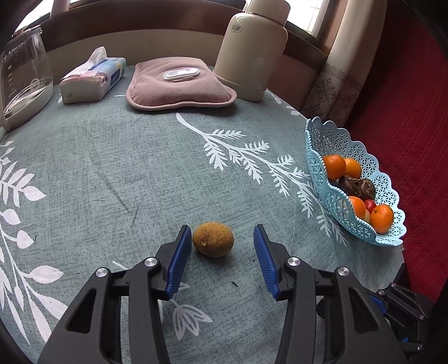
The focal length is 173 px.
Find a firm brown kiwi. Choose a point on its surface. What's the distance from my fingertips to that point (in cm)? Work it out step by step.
Where the fingertips would meet: pixel (221, 230), depth ≈ 13.1 cm
Firm brown kiwi: pixel (213, 238), depth ≈ 10.8 cm
Ahead = object depth − fingertip depth = 10.8 − 13.1 = -2.3 cm
Right of the fingertips ≈ -0.5 cm
Down from the fingertips ≈ 0.0 cm
Total distance = √(ahead² + right² + down²) = √((-2.3)² + (-0.5)² + 0.0²) = 2.4 cm
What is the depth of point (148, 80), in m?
0.218
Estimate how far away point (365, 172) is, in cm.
23.4
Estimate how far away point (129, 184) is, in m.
0.137
